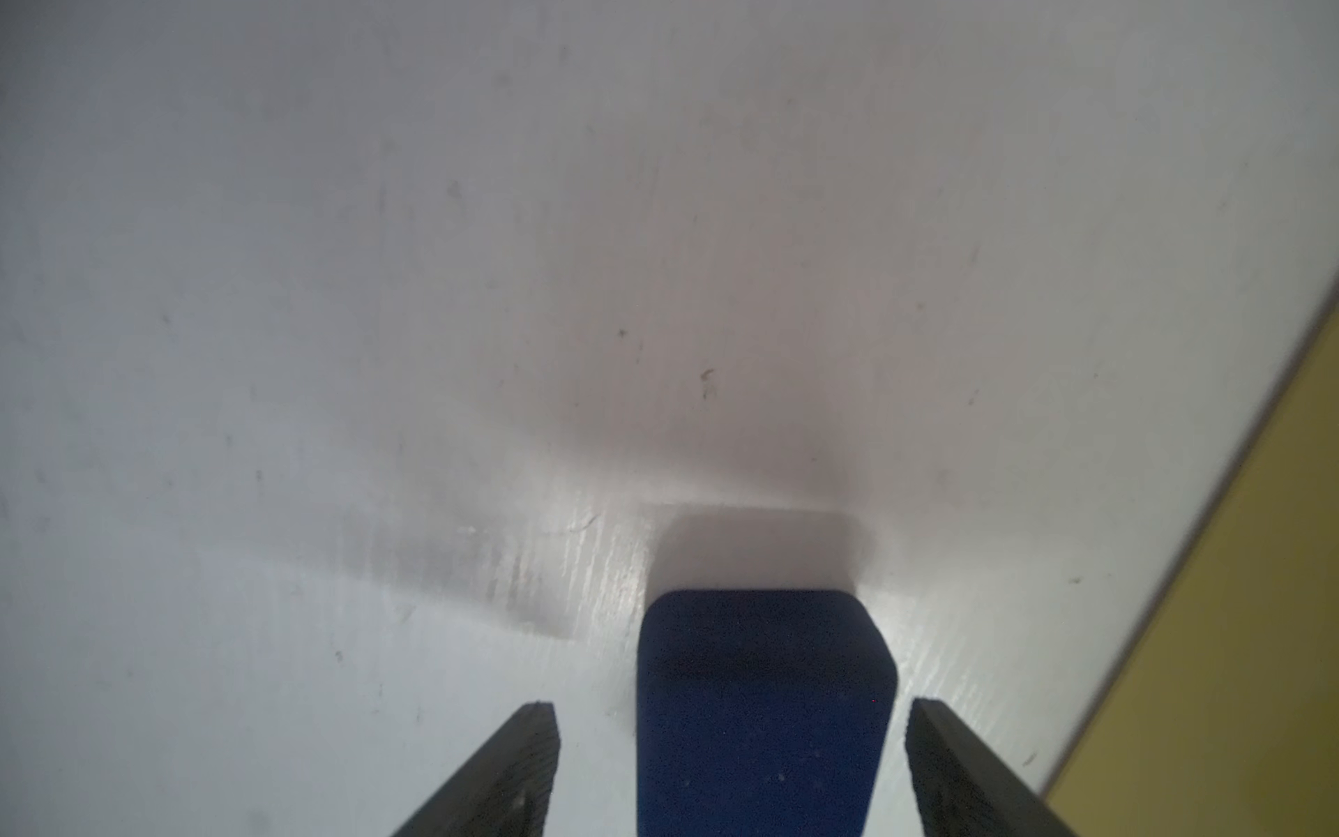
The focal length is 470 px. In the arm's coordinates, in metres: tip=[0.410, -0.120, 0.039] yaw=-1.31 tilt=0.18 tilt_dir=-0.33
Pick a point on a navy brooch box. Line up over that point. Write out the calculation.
Navy brooch box: at (760, 696)
Spot straight below the gripper: (711, 714)
Error right in the image ≈ 0.008 m
Error up in the image ≈ 0.010 m
Image right, in the arm's axes = (cos(yaw), sin(yaw)) = (cos(-1.31), sin(-1.31)) = (0.258, -0.966)
Image up, in the arm's axes = (-sin(yaw), cos(yaw)) = (0.966, 0.258)
Move = error right · image right + error up · image up = 0.008 · (0.258, -0.966) + 0.010 · (0.966, 0.258) = (0.012, -0.005) m
Goal = tip + move = (0.410, -0.120) + (0.012, -0.005) = (0.422, -0.125) m
Length of the move = √(0.012² + (-0.005)²) = 0.013 m
Lined up to begin with (within 0.02 m)? 0.013 < 0.02, so yes
